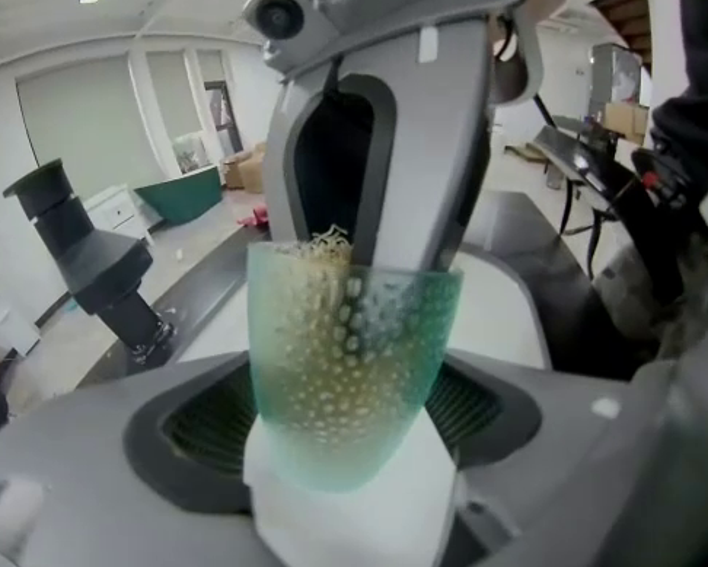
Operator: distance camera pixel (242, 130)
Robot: 3.28 metres
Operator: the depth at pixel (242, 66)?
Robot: 2.59 metres
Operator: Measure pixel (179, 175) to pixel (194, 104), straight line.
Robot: 1.27 metres
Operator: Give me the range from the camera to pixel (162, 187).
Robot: 1.80 metres
